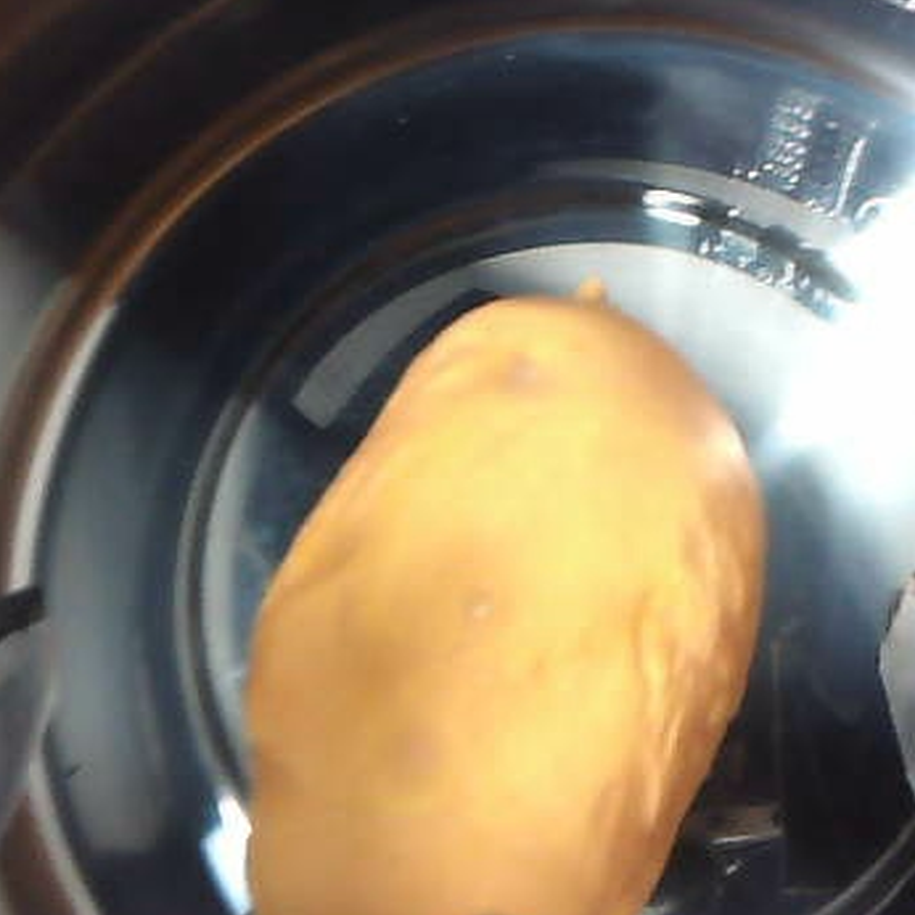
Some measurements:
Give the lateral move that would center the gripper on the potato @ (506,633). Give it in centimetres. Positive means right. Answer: 0.4
